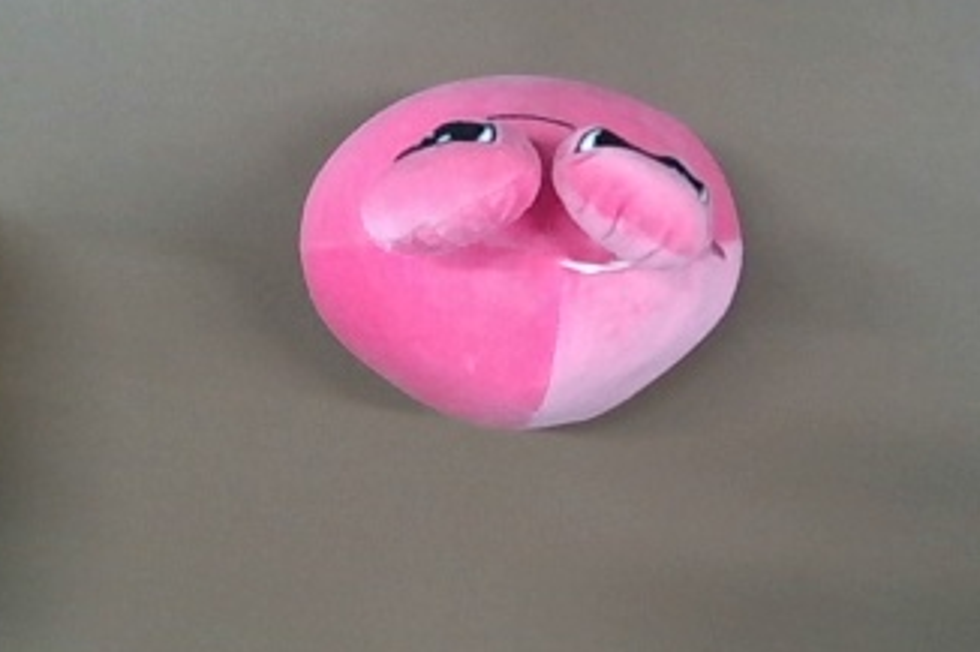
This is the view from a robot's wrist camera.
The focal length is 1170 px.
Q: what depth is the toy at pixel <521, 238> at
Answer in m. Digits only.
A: 0.418
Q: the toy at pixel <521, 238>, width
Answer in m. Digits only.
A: 0.178
